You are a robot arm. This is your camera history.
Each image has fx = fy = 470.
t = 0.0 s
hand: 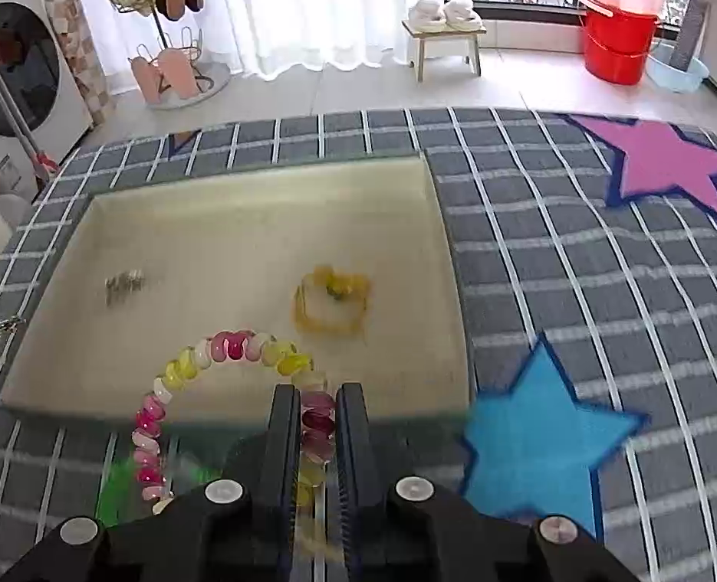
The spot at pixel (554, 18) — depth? about 63.5 inches
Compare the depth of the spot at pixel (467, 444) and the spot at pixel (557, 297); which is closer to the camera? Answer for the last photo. the spot at pixel (467, 444)
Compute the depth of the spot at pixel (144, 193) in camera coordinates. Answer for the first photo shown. about 14.2 inches
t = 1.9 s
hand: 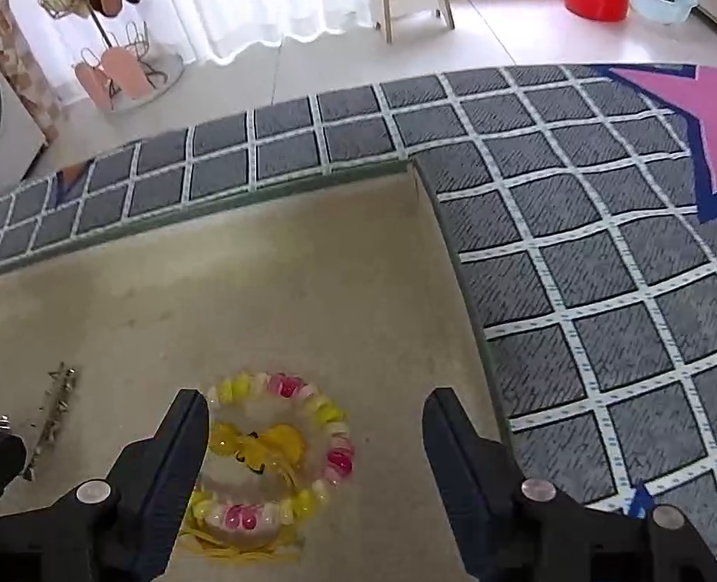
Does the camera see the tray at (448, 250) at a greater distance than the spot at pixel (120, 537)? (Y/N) Y
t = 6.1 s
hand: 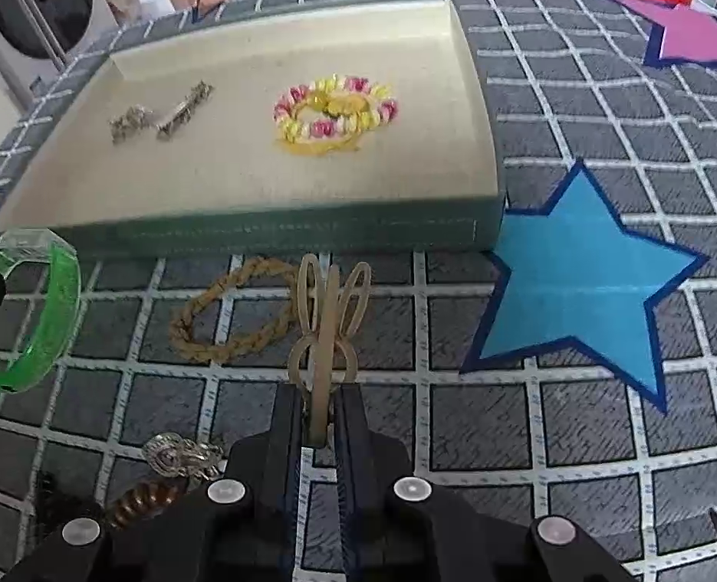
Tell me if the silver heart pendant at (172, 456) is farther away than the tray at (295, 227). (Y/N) N
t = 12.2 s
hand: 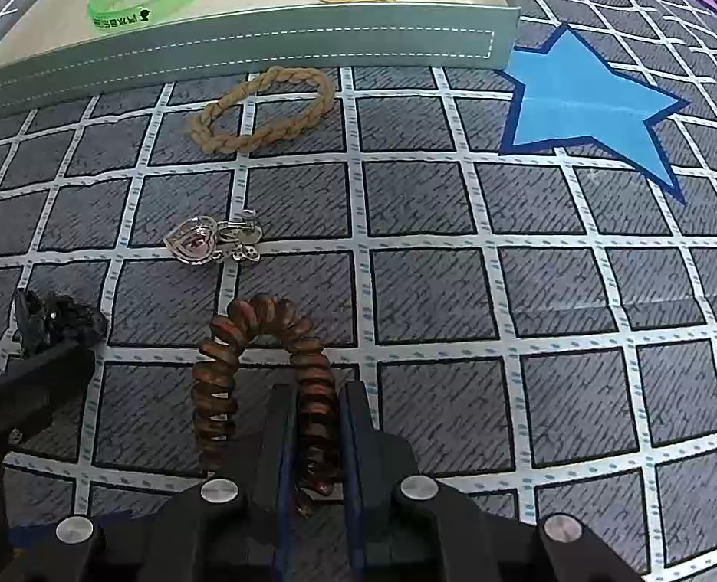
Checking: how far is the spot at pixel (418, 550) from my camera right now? about 2.6 inches
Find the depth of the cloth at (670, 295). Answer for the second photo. about 6.9 inches
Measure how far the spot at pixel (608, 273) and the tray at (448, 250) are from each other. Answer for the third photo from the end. about 3.2 inches
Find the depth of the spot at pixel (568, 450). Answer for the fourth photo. about 4.8 inches
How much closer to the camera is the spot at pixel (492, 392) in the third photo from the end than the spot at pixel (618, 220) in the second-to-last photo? 2.6 inches
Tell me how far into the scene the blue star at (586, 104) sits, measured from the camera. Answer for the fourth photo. about 7.6 inches
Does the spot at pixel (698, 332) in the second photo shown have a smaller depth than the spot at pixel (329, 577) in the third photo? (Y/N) N
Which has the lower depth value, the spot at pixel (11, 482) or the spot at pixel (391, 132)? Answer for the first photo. the spot at pixel (11, 482)
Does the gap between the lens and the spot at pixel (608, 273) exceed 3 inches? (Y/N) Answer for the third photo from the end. Y
